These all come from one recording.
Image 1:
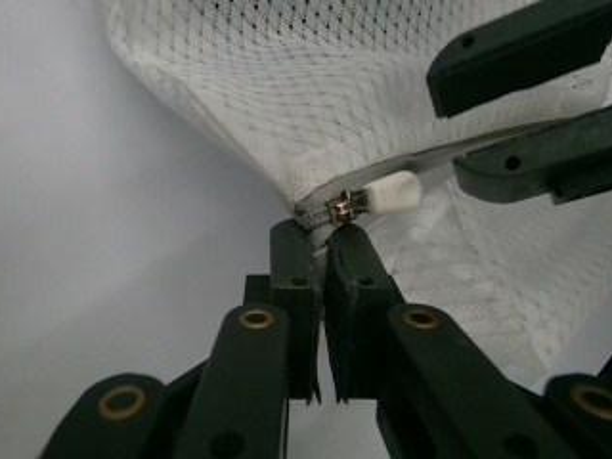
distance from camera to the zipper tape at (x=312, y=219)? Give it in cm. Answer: 9.8 centimetres.
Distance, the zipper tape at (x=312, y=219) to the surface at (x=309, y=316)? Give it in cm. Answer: 2.9 centimetres.
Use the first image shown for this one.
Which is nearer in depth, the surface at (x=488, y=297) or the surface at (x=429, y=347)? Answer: The surface at (x=429, y=347).
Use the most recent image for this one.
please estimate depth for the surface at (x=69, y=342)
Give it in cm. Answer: 12.2 centimetres.
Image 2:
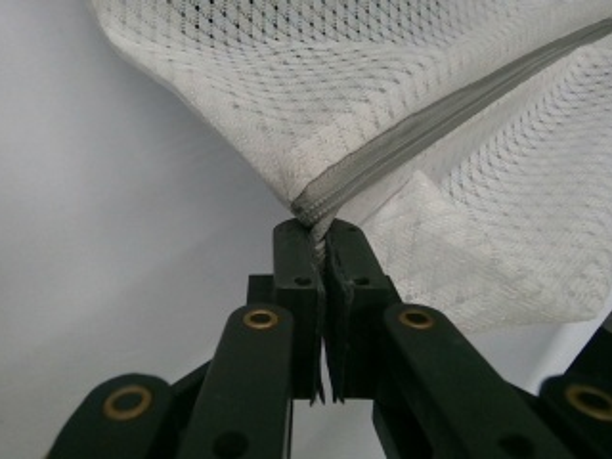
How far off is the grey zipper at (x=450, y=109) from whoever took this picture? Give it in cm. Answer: 17.1 centimetres.
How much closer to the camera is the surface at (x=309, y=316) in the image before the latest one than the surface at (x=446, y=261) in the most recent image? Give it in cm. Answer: 8.2 centimetres.
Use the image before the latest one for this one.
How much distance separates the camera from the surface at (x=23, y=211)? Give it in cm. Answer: 14.1 centimetres.
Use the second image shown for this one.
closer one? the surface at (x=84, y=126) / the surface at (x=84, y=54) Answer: The surface at (x=84, y=126).
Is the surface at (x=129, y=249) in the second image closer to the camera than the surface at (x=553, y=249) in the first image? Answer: Yep.
